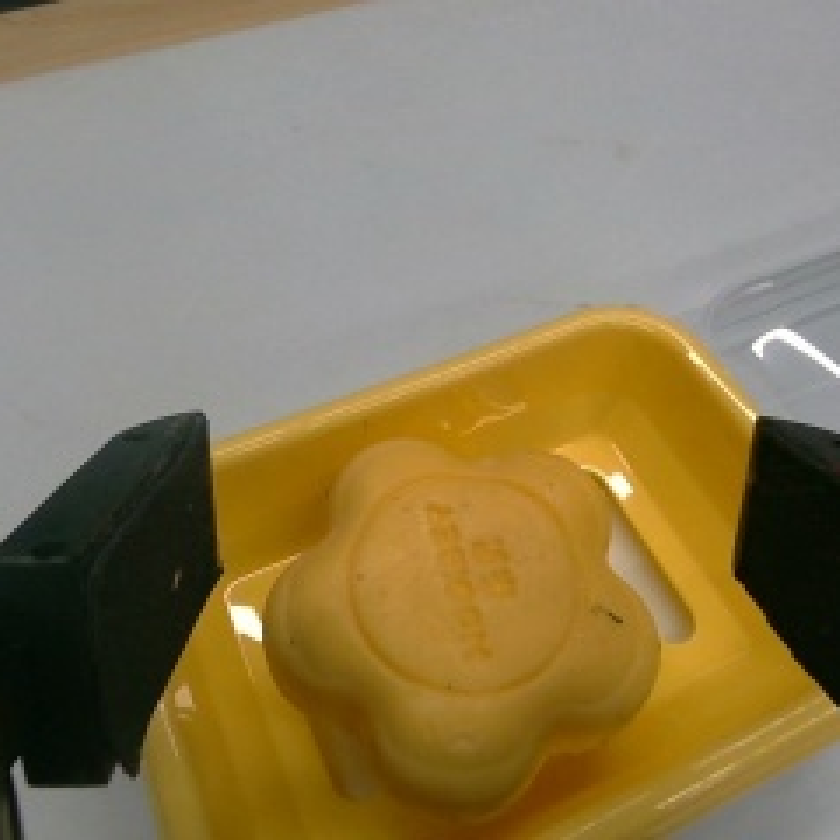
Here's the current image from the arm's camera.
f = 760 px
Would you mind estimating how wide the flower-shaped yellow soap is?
about 2.3 in
